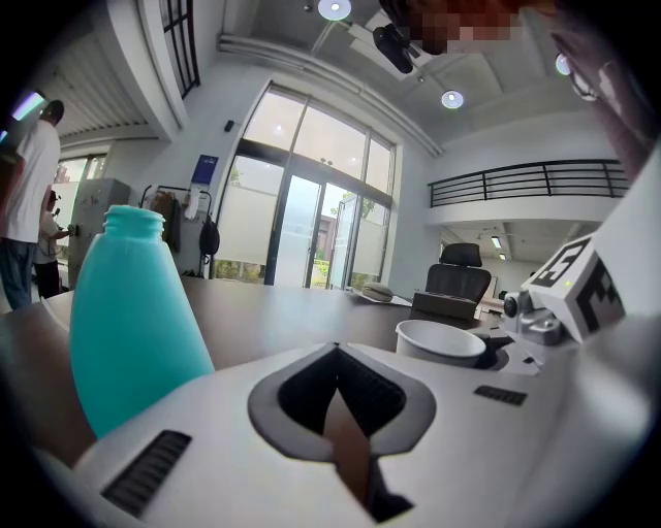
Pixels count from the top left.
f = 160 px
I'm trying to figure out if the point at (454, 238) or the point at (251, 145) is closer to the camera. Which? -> Comparing how far the point at (454, 238) and the point at (251, 145) are from the camera, the nearer is the point at (251, 145).
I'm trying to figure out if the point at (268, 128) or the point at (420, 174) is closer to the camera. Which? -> Comparing how far the point at (268, 128) and the point at (420, 174) are from the camera, the nearer is the point at (268, 128).
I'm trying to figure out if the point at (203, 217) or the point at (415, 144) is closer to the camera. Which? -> Comparing how far the point at (203, 217) and the point at (415, 144) are from the camera, the nearer is the point at (203, 217).
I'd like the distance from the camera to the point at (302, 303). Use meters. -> From the viewpoint of this photo, the point at (302, 303) is 0.43 m away.
